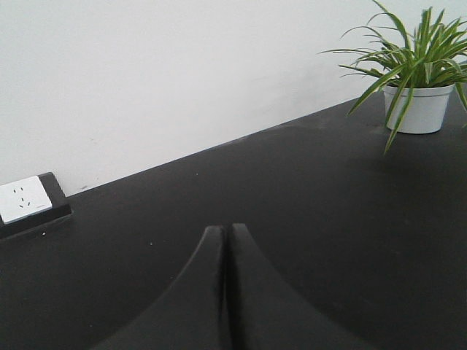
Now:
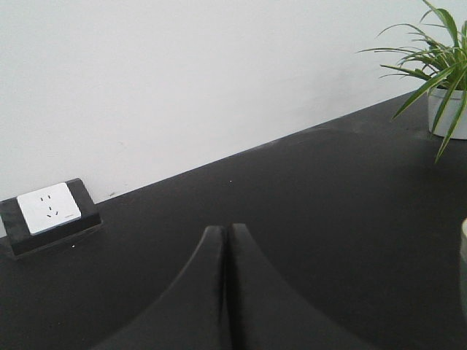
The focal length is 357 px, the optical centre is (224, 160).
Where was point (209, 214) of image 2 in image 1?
[174, 203]
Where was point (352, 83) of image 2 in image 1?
[318, 83]
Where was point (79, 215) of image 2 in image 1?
[50, 205]
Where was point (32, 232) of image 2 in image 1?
[5, 221]
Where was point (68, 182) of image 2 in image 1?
[40, 176]
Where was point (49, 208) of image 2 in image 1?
[22, 199]
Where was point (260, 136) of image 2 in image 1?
[229, 133]
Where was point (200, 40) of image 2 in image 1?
[167, 41]
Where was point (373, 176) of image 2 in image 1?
[328, 167]
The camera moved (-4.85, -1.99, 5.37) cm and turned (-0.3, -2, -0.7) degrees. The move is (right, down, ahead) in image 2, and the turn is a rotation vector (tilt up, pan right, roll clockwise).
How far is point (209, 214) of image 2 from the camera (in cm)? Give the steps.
In image 1: (174, 203)
Lens distortion: small
Without the rotation = (174, 203) rotated by (0.3, 2, 0.7) degrees = (186, 200)
Disparity in x = 186 - 209 = -23 px
Pixels from centre = 186 - 224 = -38 px
Depth = (focal length · move right - pixels from centre · move ahead) / disparity = (357 · (-4.85) - (-38) · 5.37) / (-23) = (-1731.45 - (-204.06)) / (-23) = -1527.39 / (-23) = 66.4 cm
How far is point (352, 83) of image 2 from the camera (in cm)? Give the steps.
In image 1: (318, 83)
Lens distortion: small
Without the rotation = (318, 83) rotated by (0.3, 2, 0.7) degrees = (333, 82)
Disparity in x = 333 - 352 = -19 px
Pixels from centre = 333 - 224 = 109 px
Depth = (focal length · move right - pixels from centre · move ahead) / disparity = (357 · (-4.85) - 109 · 5.37) / (-19) = (-1731.45 - 585.33) / (-19) = -2316.78 / (-19) = 121.9 cm
